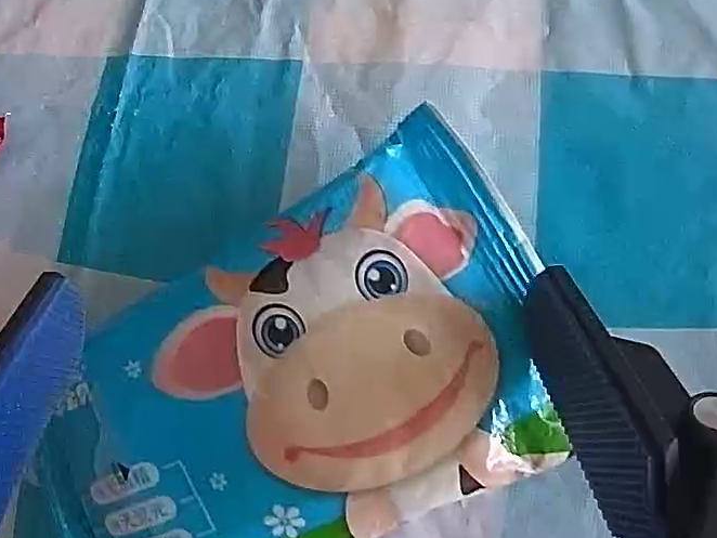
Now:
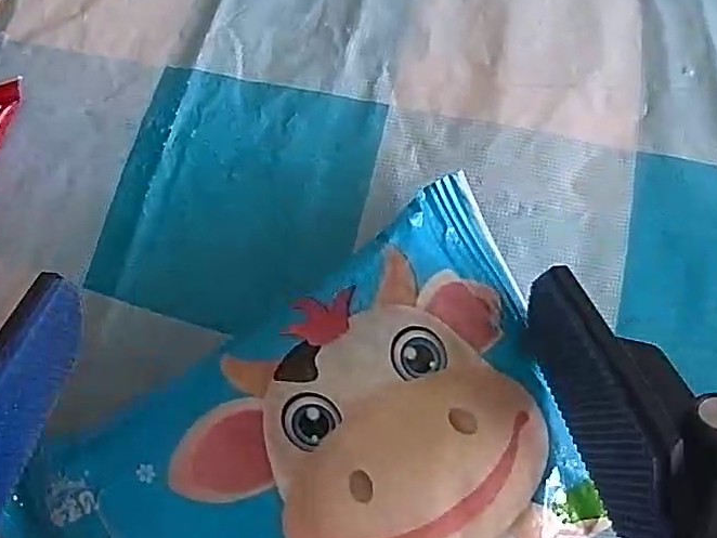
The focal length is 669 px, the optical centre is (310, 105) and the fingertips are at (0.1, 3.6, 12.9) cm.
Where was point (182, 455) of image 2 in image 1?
[165, 354]
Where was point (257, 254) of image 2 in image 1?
[198, 211]
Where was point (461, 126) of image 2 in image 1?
[370, 70]
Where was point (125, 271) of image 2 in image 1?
[90, 244]
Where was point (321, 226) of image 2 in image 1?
[251, 181]
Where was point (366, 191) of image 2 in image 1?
[288, 142]
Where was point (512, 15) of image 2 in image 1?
out of view
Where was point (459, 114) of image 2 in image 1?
[367, 59]
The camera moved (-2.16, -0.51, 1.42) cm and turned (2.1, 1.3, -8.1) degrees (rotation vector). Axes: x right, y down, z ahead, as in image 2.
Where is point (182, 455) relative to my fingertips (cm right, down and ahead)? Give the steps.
Same point in image 1: (165, 354)
Lens distortion: too large to triangulate
Depth by eye ~ 9.9 cm
Right of the camera ~ -2.1 cm
Down from the camera ~ 5.8 cm
Offset = (right, down, depth) - fingertips = (-2.1, 5.8, 9.9) - (0.1, 3.6, 12.9) = (-2.2, 2.2, -3.0) cm
Between the fingers? maybe
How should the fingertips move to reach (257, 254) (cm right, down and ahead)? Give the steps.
Same point in image 1: (198, 211)
Lens distortion: small
Without the rotation = (198, 211) rotated by (-2.1, -1.3, 8.1) degrees = (166, 219)
Shift in x = 166 - 257 = -91 px
Pixels from centre = 166 - 310 = -144 px
Depth = (focal length * move right - pixels from centre * move ahead) / shift = (669 * (-2.16) - (-144) * 1.42) / (-91) = (-1445.04 - (-204.48)) / (-91) = -1240.56 / (-91) = 13.6 cm
Right of the camera = (x - centre x) * depth / focal length = (257 - 310) * 13.6 / 669 = -1.1 cm
Down from the camera = (y - centre y) * depth / focal length = (254 - 105) * 13.6 / 669 = 3.0 cm
Offset = (right, down, depth) - fingertips = (-1.1, 3.0, 13.6) - (0.1, 3.6, 12.9) = (-1.2, -0.6, 0.7) cm
Between the fingers? maybe
